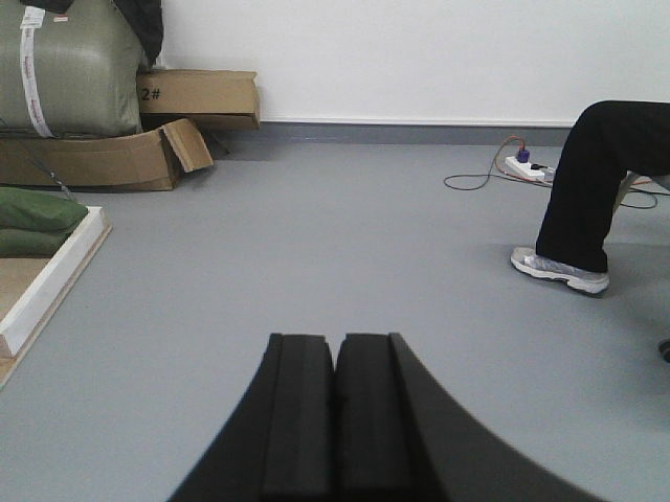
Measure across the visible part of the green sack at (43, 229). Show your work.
Actual span: about 19.7 cm
Edges: (43, 195), (43, 255)
Apparent span = 255 - 195 = 60 px
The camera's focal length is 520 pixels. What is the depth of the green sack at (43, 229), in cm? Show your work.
Depth = focal length * actual span / apparent span = 520 * 19.7 / 60 = 170.7 cm
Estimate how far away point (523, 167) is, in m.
2.367
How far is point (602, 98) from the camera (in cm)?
251.7
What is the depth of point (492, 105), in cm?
254.9
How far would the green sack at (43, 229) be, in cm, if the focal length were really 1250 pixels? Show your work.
Depth = focal length * actual span / apparent span = 1250 * 19.7 / 60 = 410.4 cm
